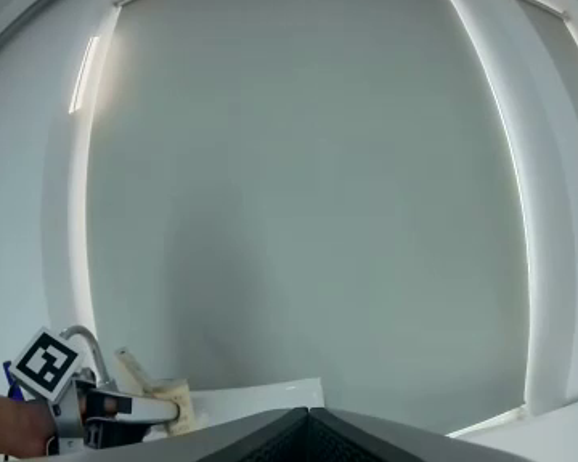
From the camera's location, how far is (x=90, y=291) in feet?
2.21

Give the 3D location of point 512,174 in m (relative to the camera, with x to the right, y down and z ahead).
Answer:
(0.758, -0.240, 0.655)

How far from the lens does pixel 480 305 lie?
1.936 feet

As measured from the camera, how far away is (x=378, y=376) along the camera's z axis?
0.58 m

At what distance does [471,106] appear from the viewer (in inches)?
27.64

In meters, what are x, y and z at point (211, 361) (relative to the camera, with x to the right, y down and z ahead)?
(-0.231, 0.362, 0.614)

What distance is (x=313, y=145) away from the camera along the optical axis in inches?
27.51

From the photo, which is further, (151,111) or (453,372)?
(151,111)

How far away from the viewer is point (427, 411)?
1.775ft

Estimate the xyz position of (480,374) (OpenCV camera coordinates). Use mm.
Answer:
(622, 440, 549)

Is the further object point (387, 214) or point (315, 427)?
point (387, 214)

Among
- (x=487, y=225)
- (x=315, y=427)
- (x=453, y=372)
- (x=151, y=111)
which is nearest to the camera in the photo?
(x=315, y=427)

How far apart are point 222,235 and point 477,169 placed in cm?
81.5

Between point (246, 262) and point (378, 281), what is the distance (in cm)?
36.4

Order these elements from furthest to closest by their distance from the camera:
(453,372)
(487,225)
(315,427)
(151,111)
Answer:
(151,111), (487,225), (453,372), (315,427)

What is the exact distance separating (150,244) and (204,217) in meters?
0.19

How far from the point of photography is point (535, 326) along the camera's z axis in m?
0.54

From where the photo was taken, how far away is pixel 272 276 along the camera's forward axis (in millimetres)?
643

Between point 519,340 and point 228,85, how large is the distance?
4.218ft

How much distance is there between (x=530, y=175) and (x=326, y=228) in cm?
71.2

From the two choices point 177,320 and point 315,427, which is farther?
point 177,320

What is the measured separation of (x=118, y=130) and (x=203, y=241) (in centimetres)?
52.4

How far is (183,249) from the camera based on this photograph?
672 millimetres
